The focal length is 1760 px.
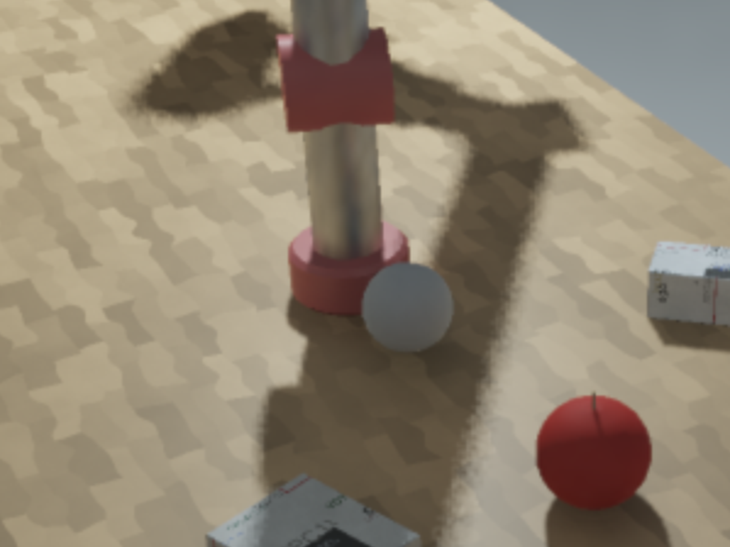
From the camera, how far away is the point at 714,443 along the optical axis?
3.311ft

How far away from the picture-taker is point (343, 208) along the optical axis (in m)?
1.135

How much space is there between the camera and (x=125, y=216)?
4.266 feet

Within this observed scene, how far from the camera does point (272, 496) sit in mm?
947

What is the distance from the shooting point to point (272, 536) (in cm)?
91.8

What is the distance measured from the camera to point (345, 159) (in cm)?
111.8
